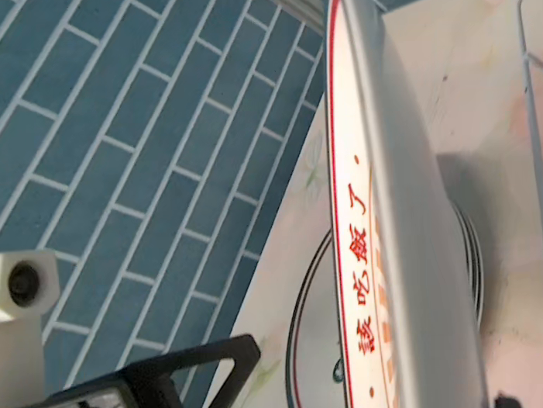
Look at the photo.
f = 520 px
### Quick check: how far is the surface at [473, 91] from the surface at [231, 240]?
Roughly 0.412 meters in a straight line.

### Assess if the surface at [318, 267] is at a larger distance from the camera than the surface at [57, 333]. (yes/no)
no

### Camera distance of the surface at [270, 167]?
It's roughly 0.799 meters from the lens.

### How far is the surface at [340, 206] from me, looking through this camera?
Maybe 0.206 meters.

